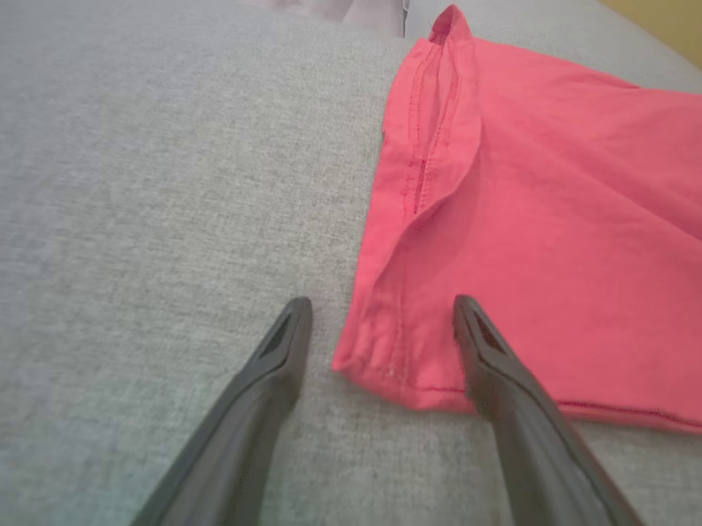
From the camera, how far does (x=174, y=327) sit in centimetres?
9.5

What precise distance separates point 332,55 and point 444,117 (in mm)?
96

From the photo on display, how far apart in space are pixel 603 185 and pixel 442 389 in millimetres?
132

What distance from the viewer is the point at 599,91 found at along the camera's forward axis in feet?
0.744

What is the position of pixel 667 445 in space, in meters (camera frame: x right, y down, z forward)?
(0.092, 0.053, 0.091)

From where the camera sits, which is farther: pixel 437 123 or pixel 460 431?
pixel 437 123

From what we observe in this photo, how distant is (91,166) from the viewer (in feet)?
0.416

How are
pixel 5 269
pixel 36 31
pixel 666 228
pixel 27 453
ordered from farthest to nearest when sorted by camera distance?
pixel 36 31 → pixel 666 228 → pixel 5 269 → pixel 27 453

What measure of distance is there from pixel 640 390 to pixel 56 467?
0.486 feet

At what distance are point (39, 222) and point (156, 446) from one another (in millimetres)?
78

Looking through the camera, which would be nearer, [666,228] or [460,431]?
[460,431]

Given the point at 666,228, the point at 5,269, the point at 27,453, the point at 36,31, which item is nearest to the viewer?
the point at 27,453

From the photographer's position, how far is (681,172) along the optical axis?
16.5 cm

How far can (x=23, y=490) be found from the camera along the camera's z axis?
7.2 centimetres

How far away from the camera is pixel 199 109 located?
0.157m

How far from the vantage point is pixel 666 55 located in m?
0.606

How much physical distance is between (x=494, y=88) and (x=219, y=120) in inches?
6.18

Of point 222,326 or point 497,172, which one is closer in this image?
point 222,326

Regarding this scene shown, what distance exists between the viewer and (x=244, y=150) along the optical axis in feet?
0.467

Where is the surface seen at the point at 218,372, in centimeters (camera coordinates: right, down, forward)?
(-3.3, 2.7, 9.0)

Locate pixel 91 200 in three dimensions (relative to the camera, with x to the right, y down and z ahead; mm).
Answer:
(-81, -19, 117)

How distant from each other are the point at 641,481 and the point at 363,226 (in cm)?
11.0

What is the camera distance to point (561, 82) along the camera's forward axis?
0.765 ft
